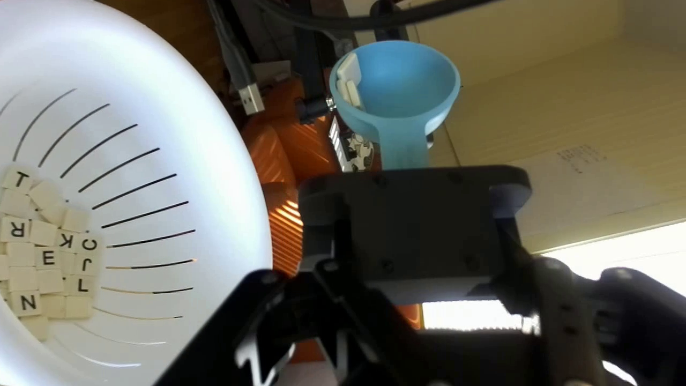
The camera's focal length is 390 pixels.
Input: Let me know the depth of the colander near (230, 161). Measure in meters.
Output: 0.365m.
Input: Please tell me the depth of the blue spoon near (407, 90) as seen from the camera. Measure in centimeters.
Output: Somewhere near 23.4cm.
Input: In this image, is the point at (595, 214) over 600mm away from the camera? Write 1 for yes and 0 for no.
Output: 1
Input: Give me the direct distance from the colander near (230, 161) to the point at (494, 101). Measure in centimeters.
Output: About 234.9cm.
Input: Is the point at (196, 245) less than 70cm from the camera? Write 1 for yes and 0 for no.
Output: 1
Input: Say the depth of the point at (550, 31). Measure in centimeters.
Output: Estimated at 245.4cm.
